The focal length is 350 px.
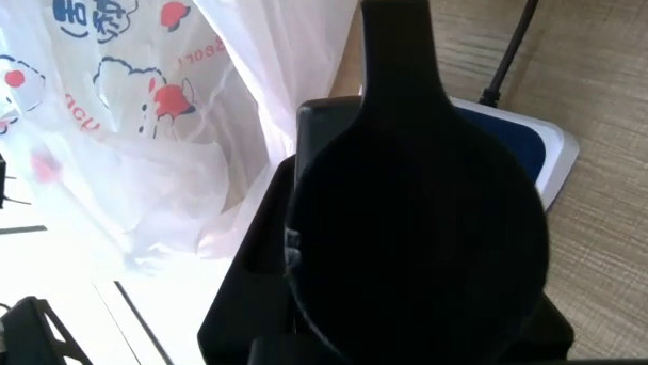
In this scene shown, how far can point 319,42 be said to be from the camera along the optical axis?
23.1cm

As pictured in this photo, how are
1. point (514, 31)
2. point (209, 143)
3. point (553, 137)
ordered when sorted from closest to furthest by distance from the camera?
point (553, 137), point (514, 31), point (209, 143)

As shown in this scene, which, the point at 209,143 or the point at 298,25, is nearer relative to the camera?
the point at 298,25

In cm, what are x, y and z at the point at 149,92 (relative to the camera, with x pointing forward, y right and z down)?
(34.7, -17.3, -9.0)

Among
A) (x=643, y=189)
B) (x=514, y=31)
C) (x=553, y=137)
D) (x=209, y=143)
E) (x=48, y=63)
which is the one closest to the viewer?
(x=553, y=137)

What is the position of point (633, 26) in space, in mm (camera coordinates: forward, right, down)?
(164, 147, -74)

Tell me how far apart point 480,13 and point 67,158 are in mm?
321

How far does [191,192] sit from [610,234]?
30.3 cm

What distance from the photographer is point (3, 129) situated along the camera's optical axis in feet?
0.819

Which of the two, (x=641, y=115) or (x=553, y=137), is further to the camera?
(x=641, y=115)

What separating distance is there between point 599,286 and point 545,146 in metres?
0.091

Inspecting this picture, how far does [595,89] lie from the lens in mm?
172

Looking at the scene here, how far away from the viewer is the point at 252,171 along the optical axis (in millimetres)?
322

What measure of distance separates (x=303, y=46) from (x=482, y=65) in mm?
109

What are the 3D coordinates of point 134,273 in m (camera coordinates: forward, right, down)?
(0.277, -0.151, 0.073)

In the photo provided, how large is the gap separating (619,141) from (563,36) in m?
0.061

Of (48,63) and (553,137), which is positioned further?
(48,63)

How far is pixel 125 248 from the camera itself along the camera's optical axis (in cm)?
28.9

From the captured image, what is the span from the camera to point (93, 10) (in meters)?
0.278

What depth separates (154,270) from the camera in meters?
0.270

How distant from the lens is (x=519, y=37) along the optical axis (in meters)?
0.190

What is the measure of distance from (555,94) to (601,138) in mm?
31

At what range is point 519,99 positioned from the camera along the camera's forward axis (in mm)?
192
